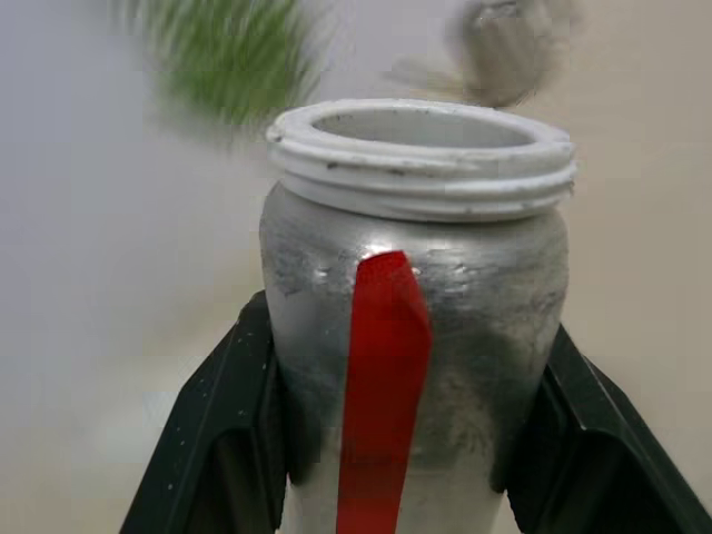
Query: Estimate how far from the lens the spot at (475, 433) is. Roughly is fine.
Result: From the viewpoint of this photo, the spot at (475, 433) is 6 cm away.
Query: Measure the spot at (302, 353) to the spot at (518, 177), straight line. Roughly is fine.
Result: The distance from the spot at (302, 353) to the spot at (518, 177) is 4 cm.
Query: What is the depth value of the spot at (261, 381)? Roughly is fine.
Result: The distance between the camera and the spot at (261, 381) comes out to 6 cm.
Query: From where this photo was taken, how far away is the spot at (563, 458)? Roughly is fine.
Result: The photo places the spot at (563, 458) at a depth of 6 cm.
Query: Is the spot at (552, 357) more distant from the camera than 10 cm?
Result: no
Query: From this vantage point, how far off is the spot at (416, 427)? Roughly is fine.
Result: The distance from the camera to the spot at (416, 427) is 6 cm.
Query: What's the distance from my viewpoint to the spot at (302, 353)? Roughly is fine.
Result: The scene depth at the spot at (302, 353) is 6 cm.
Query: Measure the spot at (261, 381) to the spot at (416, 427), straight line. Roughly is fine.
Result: The estimated distance from the spot at (416, 427) to the spot at (261, 381) is 2 cm.
